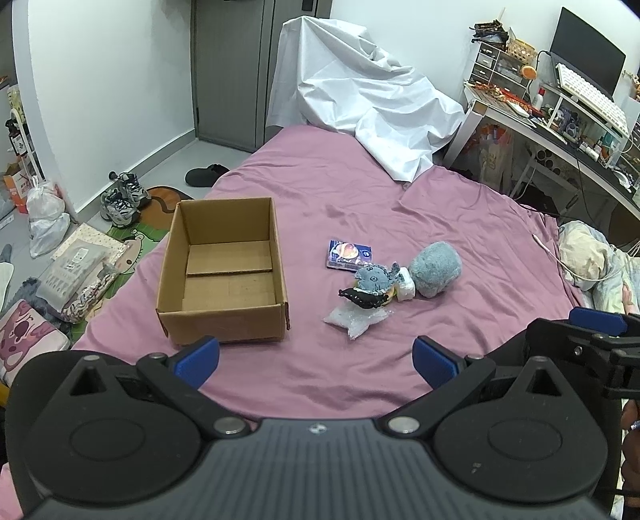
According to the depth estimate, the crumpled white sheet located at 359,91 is 82.1 centimeters from the camera.
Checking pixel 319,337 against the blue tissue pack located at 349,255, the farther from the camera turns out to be the blue tissue pack located at 349,255.
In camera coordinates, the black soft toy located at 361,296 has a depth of 35.7 centimeters.
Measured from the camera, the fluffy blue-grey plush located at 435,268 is 39.5 centimeters away.
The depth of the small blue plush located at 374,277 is 39.4 centimeters.
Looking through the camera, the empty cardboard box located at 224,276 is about 42.9 centimeters away.
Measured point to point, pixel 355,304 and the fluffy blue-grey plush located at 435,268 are 12.5 centimeters apart.
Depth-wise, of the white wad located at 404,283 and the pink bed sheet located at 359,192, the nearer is the white wad.
